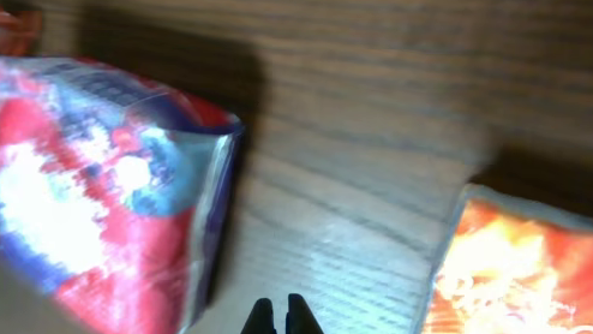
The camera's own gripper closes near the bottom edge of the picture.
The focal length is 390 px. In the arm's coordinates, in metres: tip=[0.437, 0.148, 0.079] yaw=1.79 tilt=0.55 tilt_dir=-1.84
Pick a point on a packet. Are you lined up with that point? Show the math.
Packet: at (543, 279)
Spot straight below the gripper: (366, 234)
Offset right in the image ≈ 0.061 m
Offset up in the image ≈ 0.004 m
Image right, in the arm's axes = (cos(yaw), sin(yaw)) = (cos(1.79), sin(1.79)) = (-0.217, 0.976)
Image up, in the arm's axes = (-sin(yaw), cos(yaw)) = (-0.976, -0.217)
Move = offset right × image right + offset up × image up = 0.061 × (-0.217, 0.976) + 0.004 × (-0.976, -0.217) = (-0.017, 0.059) m
Target = tip + move = (0.437, 0.148) + (-0.017, 0.059) = (0.420, 0.207) m
Length of the move = √((-0.017)² + 0.059²) = 0.061 m
Lined up (within 0.02 m)? 0.061 ≥ 0.02, so no
